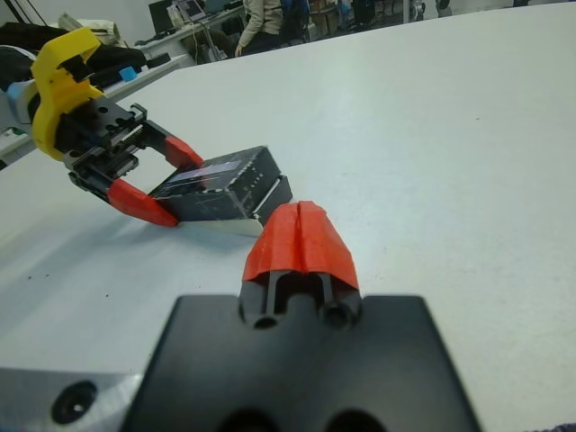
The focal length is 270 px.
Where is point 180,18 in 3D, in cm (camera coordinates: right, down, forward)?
(-88.7, -164.1, 202.4)

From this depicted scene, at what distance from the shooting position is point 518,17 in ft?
1.220

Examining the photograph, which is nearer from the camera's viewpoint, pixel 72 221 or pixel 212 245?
pixel 212 245

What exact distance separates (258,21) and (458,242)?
2508 millimetres

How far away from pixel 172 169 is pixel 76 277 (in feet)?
0.498

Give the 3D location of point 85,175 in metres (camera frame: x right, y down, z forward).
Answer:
(-0.167, -0.045, 0.211)

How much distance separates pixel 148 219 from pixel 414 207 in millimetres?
202

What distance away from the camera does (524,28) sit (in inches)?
13.28

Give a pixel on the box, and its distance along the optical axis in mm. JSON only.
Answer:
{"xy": [237, 227], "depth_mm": 194}

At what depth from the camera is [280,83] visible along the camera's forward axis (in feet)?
1.417

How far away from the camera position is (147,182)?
306 mm

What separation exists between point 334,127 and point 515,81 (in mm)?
174

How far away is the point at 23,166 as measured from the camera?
0.503 m

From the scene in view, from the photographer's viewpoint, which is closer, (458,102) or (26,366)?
(26,366)

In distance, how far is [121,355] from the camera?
15.0 centimetres

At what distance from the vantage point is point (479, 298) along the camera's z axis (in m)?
0.121

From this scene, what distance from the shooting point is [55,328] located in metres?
0.179

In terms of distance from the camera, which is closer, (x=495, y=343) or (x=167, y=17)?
(x=495, y=343)
